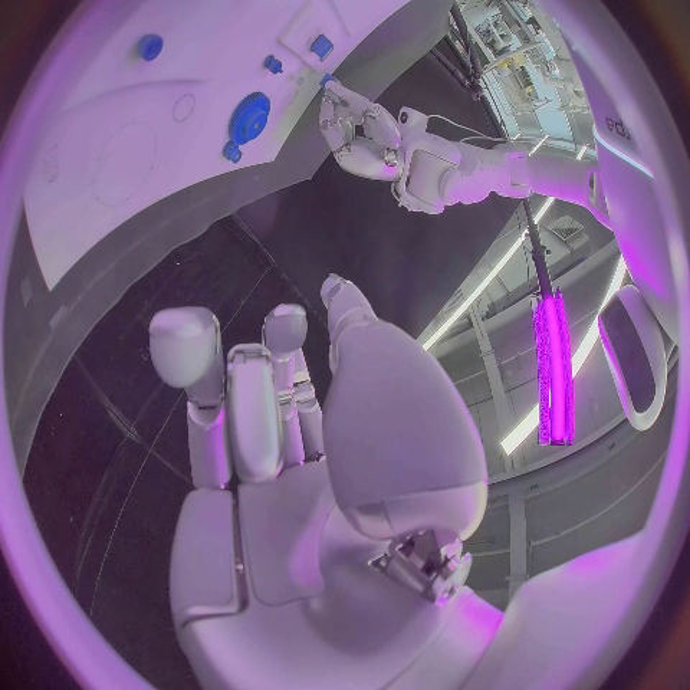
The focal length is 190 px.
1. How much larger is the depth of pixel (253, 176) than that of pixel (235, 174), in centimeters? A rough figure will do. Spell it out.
Six centimetres.
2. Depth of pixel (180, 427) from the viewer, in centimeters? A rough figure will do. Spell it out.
Fifty-eight centimetres.
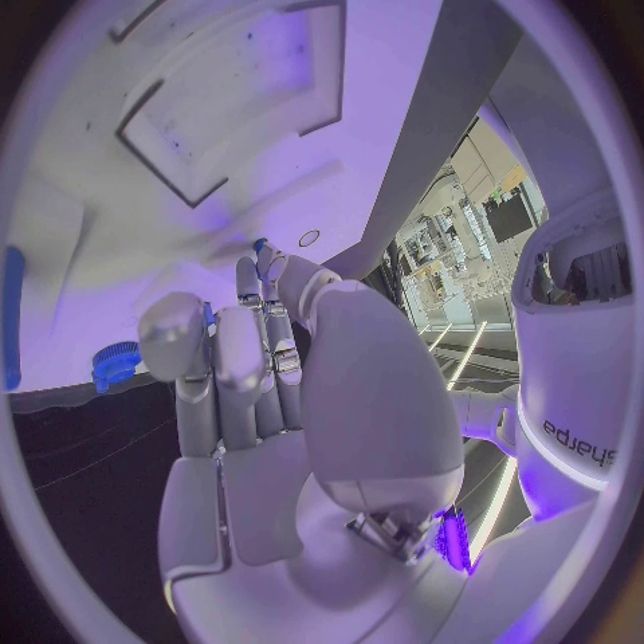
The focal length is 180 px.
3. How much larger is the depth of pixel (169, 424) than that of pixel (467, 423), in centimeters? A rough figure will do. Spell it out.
Thirty-two centimetres.
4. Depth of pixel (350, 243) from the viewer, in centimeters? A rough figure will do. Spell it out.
Twenty-six centimetres.
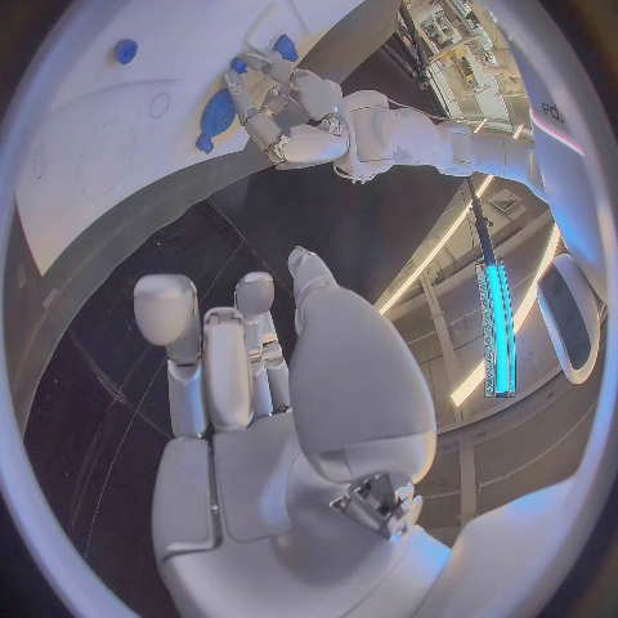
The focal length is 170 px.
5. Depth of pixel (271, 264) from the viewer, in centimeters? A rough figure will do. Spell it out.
Ninety-seven centimetres.
